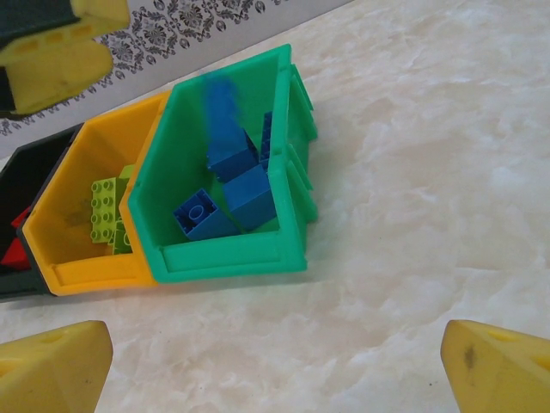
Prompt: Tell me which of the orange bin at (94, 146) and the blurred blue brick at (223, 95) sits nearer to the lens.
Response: The blurred blue brick.

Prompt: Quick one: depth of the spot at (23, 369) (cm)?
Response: 6.5 cm.

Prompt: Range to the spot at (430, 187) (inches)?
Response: 9.6 in.

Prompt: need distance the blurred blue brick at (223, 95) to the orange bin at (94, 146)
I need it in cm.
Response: 15.9 cm.

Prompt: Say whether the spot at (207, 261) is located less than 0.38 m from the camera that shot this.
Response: Yes.

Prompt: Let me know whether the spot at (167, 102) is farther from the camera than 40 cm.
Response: No.

